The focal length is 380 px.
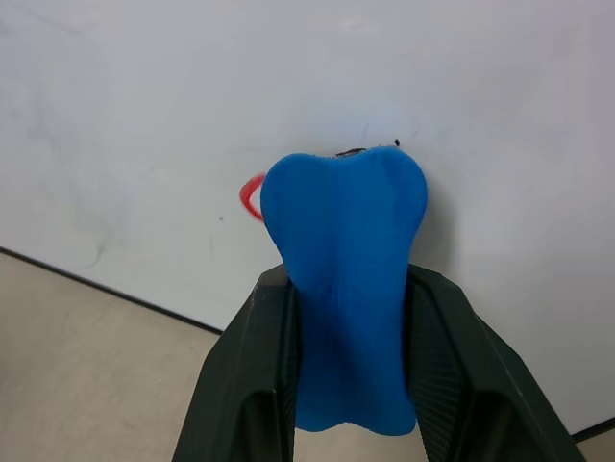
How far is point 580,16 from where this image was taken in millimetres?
69

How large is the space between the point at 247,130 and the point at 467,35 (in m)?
0.057

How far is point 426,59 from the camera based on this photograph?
0.081 metres

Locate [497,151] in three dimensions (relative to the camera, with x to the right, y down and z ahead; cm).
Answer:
(4.5, -1.8, 8.7)

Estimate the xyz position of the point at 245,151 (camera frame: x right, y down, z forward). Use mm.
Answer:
(-16, -22, 107)

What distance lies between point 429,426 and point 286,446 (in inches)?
1.09

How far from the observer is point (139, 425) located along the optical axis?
15.6cm

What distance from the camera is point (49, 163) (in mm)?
135

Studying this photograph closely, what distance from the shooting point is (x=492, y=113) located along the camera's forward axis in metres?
0.083

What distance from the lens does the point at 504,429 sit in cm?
5.9

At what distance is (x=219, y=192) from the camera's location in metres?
0.119

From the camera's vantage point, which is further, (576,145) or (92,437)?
(92,437)

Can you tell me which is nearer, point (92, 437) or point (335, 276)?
point (335, 276)

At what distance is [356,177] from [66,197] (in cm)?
12.1

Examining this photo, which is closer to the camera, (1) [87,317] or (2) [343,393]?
(2) [343,393]

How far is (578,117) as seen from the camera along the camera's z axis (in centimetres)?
7.8

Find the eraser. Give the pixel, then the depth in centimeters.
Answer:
(346, 278), 8.1 centimeters

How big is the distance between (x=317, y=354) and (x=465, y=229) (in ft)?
0.166
